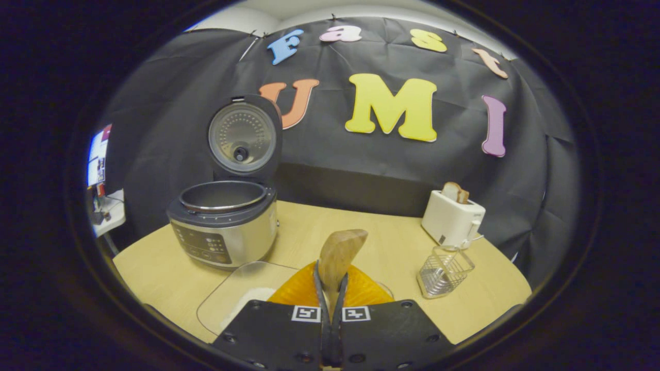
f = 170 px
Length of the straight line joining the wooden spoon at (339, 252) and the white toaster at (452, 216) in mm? 467
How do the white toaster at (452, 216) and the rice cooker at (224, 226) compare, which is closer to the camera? rice cooker
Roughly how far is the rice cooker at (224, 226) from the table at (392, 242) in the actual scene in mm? 437
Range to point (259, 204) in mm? 303
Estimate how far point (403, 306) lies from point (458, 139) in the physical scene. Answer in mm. 721
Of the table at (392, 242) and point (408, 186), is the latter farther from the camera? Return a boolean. true
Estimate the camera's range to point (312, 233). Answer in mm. 502
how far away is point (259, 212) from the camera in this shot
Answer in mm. 282
